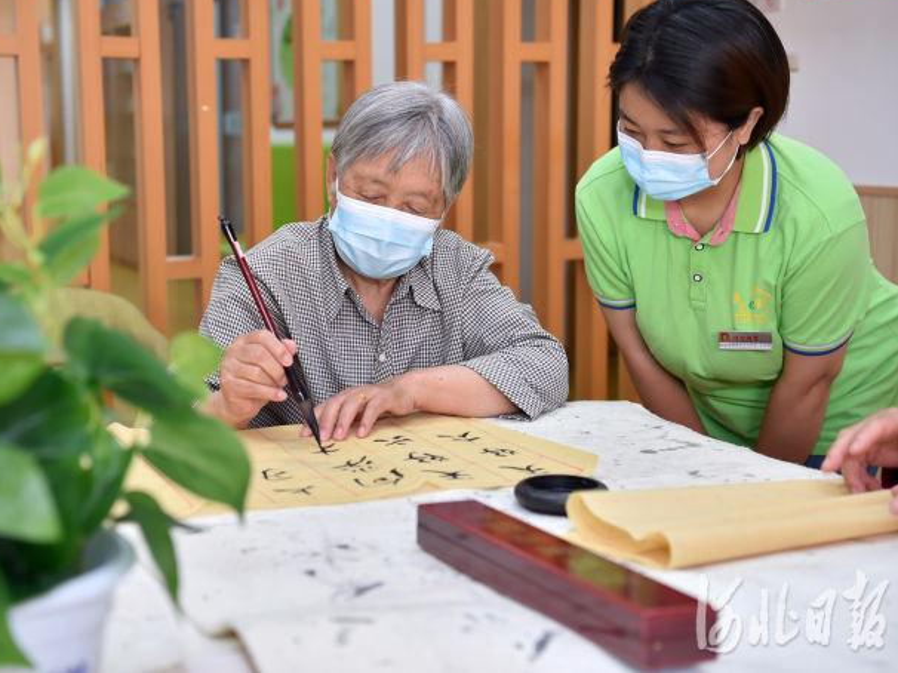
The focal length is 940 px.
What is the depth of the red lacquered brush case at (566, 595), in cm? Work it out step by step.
Opposite edges: (418, 521), (715, 655)
True size ≈ 25.6 cm
Size in the image = √((715 − 418)² + (655 − 521)²) = 326 px
Distance = focal length × true size ÷ size in the image = 940 × 25.6 ÷ 326 = 73.8 cm
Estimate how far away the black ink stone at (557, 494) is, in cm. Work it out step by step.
Opposite edges: (514, 489), (607, 489)
True size ≈ 9.9 cm
Size in the image = 607 − 514 = 93 px
Distance = focal length × true size ÷ size in the image = 940 × 9.9 ÷ 93 = 100.1 cm
